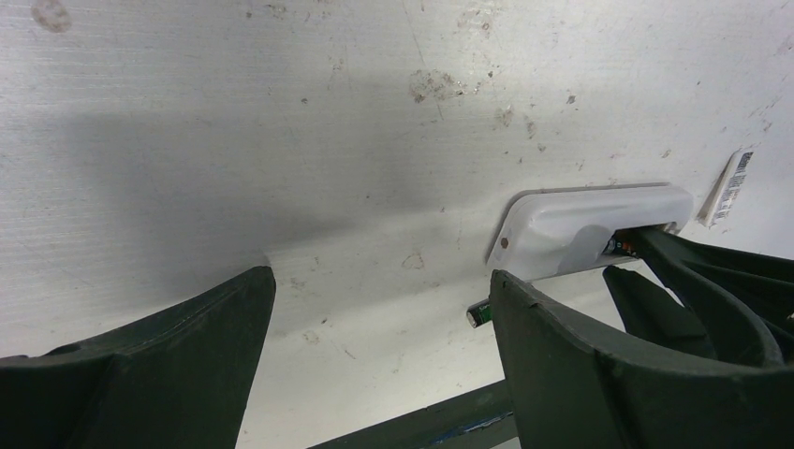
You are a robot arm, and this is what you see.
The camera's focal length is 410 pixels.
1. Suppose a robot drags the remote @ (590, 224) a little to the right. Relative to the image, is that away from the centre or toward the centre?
away from the centre
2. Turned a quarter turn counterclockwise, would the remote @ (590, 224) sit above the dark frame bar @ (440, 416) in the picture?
yes
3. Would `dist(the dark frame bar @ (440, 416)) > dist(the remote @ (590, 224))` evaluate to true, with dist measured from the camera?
yes
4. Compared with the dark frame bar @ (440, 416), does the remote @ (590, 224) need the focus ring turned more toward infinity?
no
